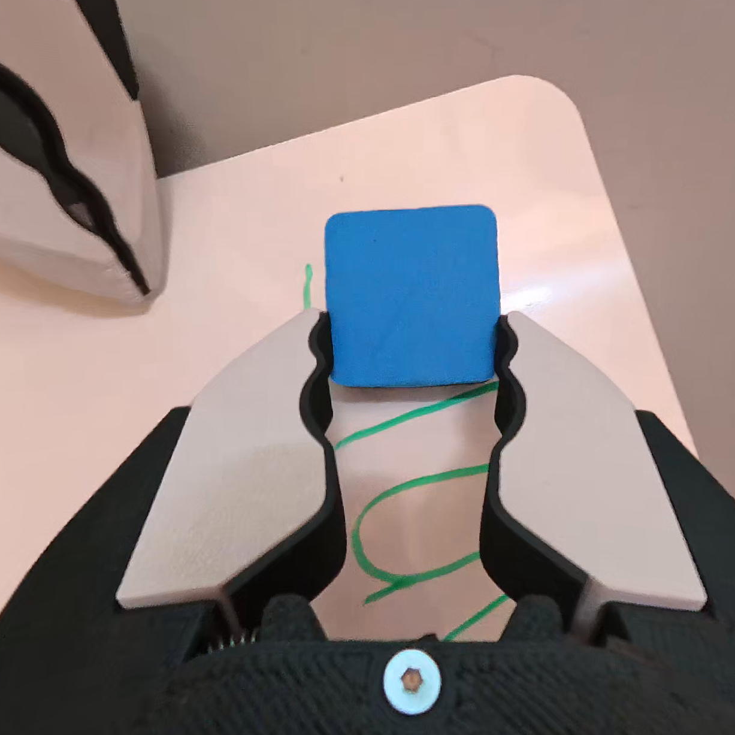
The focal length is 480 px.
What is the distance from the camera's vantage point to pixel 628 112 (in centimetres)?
15.0

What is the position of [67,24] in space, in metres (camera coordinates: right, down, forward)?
(-0.075, -0.088, 0.128)

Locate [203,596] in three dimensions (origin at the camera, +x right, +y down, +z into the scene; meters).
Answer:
(-0.020, 0.029, 0.066)

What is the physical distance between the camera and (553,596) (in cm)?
6.7

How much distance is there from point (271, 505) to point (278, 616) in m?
0.02

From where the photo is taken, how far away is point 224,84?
0.17 metres

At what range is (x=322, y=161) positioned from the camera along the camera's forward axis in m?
0.16

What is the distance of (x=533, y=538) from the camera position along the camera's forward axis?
6.8 cm

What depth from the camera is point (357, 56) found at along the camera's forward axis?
0.545 feet

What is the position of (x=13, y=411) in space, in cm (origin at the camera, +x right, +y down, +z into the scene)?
(-11.7, 1.4, 17.5)

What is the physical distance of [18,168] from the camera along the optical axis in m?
0.13

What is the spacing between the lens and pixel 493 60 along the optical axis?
0.16 metres

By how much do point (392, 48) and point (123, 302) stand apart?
0.410 ft

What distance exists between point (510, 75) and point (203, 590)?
0.17m

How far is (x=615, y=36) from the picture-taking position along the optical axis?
15.2 cm

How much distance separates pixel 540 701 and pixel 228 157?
0.574 ft

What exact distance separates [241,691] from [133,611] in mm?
21
